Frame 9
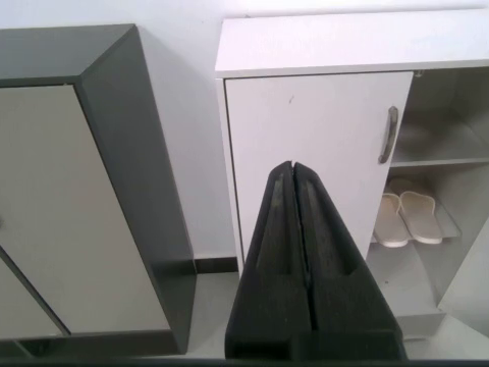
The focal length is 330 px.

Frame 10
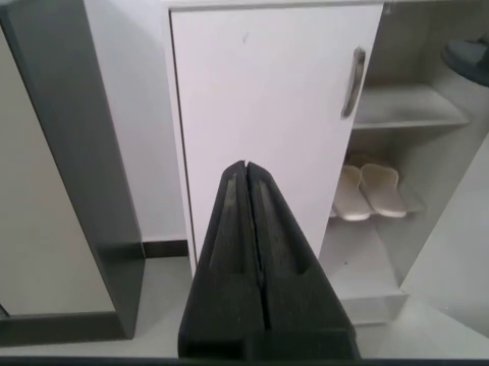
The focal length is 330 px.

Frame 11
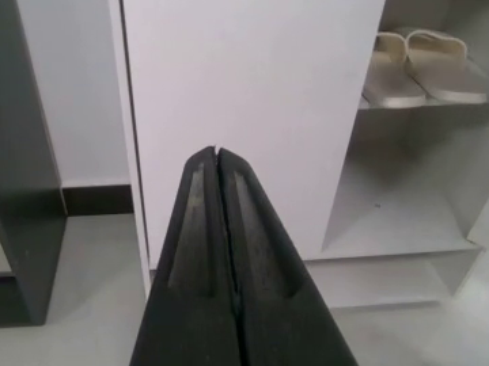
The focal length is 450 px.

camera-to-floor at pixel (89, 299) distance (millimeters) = 792
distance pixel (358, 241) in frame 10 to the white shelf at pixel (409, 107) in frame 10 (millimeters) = 442
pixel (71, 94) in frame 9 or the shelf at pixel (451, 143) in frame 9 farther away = shelf at pixel (451, 143) in frame 9
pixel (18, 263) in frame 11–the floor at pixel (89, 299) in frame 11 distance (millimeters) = 189
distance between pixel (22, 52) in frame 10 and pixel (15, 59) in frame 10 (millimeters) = 12
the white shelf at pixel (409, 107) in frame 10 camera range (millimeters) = 681
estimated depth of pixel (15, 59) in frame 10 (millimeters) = 408
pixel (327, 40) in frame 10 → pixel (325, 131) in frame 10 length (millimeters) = 138
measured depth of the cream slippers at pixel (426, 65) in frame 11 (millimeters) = 692
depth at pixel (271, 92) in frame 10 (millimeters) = 482
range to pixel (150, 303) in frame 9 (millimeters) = 806
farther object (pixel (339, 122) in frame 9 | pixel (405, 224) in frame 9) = pixel (405, 224) in frame 9
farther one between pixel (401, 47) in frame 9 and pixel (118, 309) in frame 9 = pixel (118, 309) in frame 9
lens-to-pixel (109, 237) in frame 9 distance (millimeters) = 657
